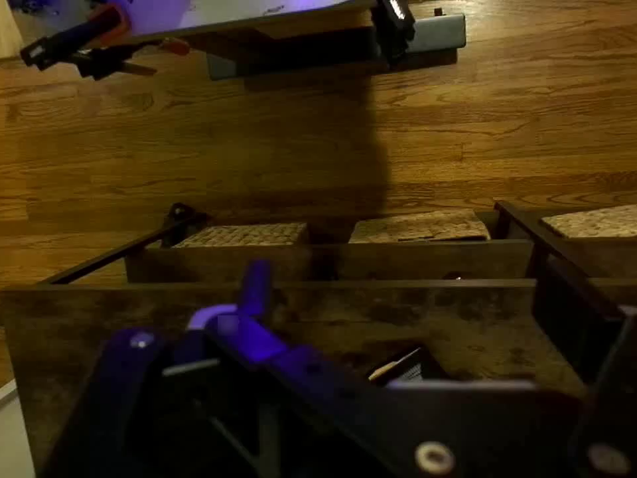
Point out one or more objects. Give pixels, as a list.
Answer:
- white-topped table (233, 12)

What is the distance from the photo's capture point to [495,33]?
1.265 m

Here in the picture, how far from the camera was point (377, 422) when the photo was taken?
77 millimetres

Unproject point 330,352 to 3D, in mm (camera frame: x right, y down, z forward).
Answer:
(16, 162, 695)

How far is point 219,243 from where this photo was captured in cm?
115.3

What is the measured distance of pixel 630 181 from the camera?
4.273 feet

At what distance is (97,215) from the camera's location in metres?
1.578

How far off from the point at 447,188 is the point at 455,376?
0.798 metres

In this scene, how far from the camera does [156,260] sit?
3.590 feet

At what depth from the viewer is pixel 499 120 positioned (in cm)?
131.5

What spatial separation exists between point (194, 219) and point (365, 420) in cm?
140.5

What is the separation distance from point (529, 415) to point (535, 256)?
943mm

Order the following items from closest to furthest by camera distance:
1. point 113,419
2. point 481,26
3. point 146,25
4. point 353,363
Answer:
point 113,419, point 146,25, point 353,363, point 481,26

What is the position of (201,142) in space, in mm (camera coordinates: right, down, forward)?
(-352, -290, 1461)

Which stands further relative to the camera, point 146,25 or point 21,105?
point 21,105

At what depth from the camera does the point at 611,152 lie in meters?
1.293

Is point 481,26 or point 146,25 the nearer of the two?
point 146,25

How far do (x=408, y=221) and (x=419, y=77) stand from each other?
40.0 centimetres
